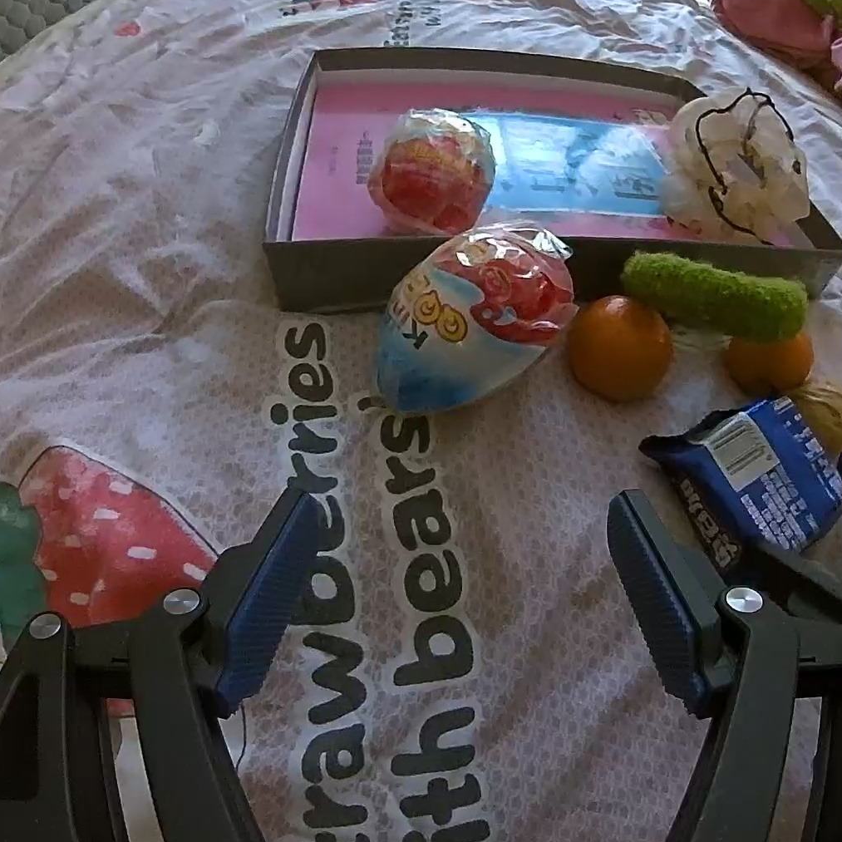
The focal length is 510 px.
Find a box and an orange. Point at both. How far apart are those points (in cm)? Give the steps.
Box: at (331, 252), depth ≈ 18.4 cm
Orange: at (622, 350), depth ≈ 17.8 cm
Gap in the image plane ≈ 11.2 cm
Depth gap = 18.4 - 17.8 = 0.6 cm
Distance = sqrt(gap in the image plane^2 + depth gap^2) = sqrt(11.2^2 + 0.6^2) = 11.2 cm
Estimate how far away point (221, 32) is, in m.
0.37
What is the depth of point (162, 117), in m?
0.27
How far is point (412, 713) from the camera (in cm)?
11.4
